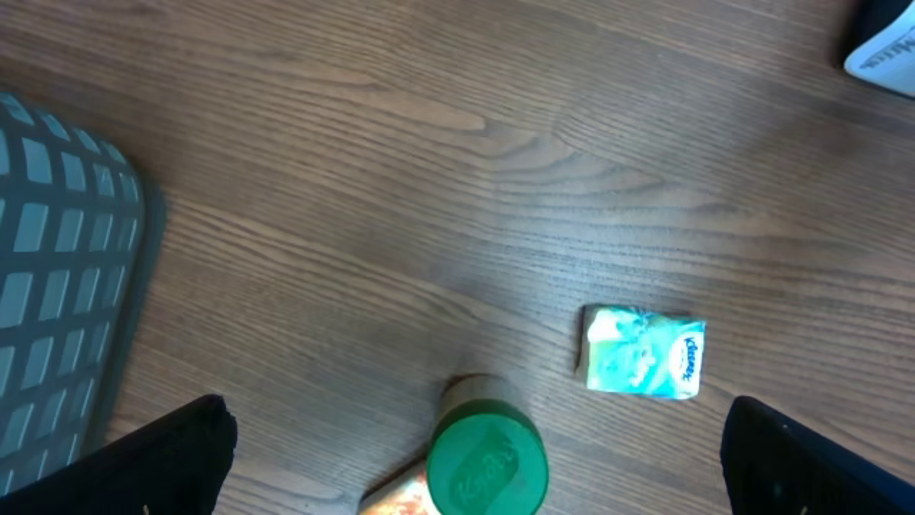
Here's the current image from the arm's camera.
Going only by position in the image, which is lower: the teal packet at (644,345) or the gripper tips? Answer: the gripper tips
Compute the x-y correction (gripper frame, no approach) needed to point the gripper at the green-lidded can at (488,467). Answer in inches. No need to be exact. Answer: right: 1 inch and down: 5 inches
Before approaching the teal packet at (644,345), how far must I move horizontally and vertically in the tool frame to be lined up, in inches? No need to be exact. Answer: right: 5 inches, down: 4 inches
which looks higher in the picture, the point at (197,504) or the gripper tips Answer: the gripper tips
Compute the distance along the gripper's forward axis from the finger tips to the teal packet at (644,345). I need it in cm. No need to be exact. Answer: 17 centimeters
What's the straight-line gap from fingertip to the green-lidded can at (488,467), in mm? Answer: 162 millimeters
